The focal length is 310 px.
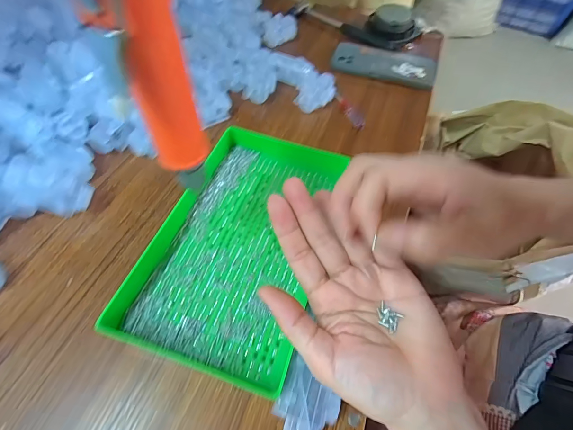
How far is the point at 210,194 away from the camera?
0.34 meters

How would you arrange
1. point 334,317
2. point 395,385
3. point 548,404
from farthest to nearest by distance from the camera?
point 548,404, point 334,317, point 395,385

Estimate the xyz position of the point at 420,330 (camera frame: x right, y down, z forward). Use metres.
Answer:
(0.081, 0.070, 0.188)

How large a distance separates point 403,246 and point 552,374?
24.9cm

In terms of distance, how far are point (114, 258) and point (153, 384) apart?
124 mm

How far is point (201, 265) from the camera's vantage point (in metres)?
0.29

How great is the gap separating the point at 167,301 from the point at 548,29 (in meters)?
2.45

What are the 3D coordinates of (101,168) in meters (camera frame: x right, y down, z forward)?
(-0.216, -0.054, 0.363)

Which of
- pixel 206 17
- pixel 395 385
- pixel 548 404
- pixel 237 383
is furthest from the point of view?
pixel 206 17

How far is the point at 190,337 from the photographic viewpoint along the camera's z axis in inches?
10.11

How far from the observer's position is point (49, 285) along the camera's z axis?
0.28 m

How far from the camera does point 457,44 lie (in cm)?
182.7

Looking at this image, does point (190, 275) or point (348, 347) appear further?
point (190, 275)

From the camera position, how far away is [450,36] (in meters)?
1.80

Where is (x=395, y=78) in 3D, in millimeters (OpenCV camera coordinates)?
(172, -215, 491)

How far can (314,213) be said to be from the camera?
0.670 ft

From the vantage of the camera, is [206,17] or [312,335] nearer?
[312,335]

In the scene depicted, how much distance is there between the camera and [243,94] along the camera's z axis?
0.45m

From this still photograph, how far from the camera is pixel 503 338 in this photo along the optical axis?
1.102 ft

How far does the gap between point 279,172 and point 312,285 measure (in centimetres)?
19.1

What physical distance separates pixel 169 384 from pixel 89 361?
2.72 inches

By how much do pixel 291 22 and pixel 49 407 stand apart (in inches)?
23.28

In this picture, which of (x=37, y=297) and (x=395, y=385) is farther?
(x=37, y=297)
